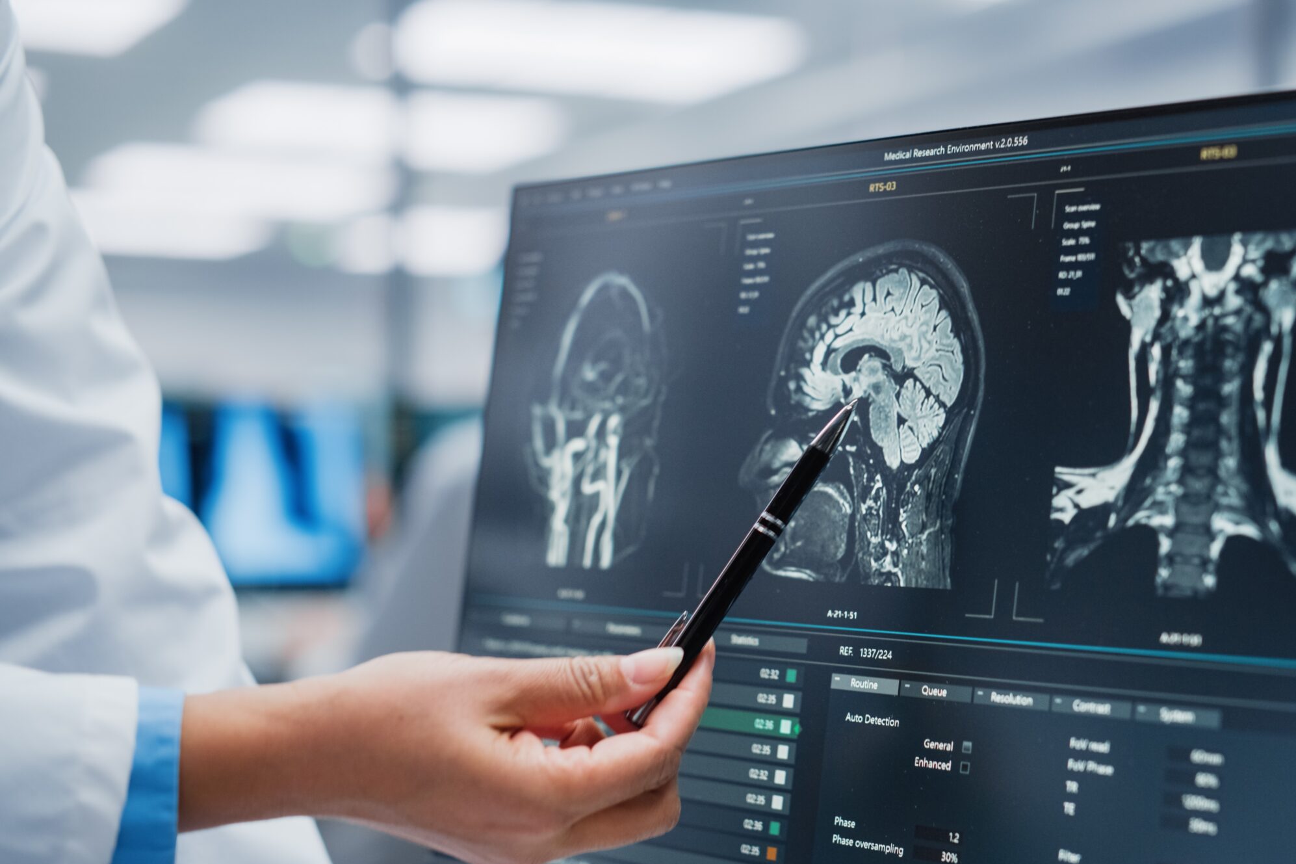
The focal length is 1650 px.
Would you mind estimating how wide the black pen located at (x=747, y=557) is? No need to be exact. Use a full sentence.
To grasp the black pen located at (x=747, y=557), the gripper must open about 1 centimetre.
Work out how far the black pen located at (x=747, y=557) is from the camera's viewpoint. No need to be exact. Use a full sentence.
From the lens, the black pen located at (x=747, y=557) is about 57 centimetres away.
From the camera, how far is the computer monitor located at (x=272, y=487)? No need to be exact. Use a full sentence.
From where the picture was taken, the computer monitor located at (x=272, y=487) is about 242 centimetres away.
